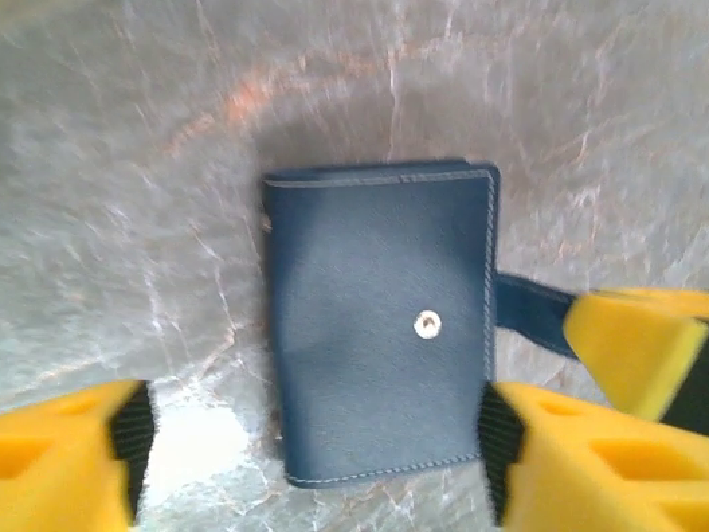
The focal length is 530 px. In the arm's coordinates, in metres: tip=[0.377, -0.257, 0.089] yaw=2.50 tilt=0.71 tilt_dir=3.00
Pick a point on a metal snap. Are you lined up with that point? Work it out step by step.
Metal snap: at (427, 324)
Going straight down, the gripper lands at: (160, 304)
Gap right in the image ≈ 0.076 m
Gap up in the image ≈ -0.013 m
Image right, in the arm's axes = (cos(yaw), sin(yaw)) = (cos(2.50), sin(2.50)) = (-0.801, 0.598)
Image up, in the arm's axes = (-sin(yaw), cos(yaw)) = (-0.598, -0.801)
Move = gap right × image right + gap up × image up = 0.076 × (-0.801, 0.598) + (-0.013) × (-0.598, -0.801) = (-0.053, 0.056) m
Target = tip + move = (0.377, -0.257) + (-0.053, 0.056) = (0.324, -0.201) m
Length of the move = √((-0.053)² + 0.056²) = 0.077 m
Lined up (within 0.02 m)? 0.077 ≥ 0.02, so no
